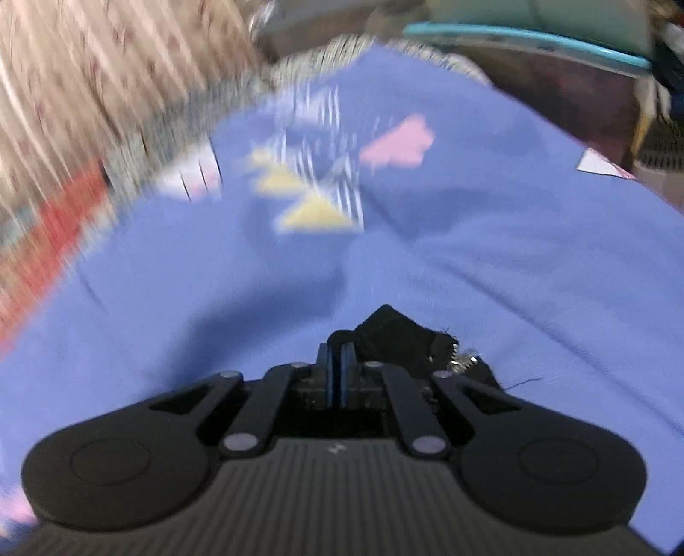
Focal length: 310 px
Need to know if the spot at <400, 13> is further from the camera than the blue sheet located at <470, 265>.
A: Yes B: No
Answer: A: Yes
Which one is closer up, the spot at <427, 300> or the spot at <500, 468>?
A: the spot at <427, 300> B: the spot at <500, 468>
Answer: B: the spot at <500, 468>
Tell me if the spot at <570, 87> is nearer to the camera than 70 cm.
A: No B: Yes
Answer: B: Yes
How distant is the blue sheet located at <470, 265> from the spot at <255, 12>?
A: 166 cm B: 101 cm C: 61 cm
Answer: B: 101 cm
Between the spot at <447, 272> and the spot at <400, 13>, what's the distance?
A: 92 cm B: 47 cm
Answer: B: 47 cm
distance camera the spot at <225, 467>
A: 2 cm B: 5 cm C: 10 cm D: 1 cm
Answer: B: 5 cm
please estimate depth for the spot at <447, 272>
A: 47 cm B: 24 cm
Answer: B: 24 cm
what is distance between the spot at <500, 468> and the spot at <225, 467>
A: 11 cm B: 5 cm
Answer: B: 5 cm
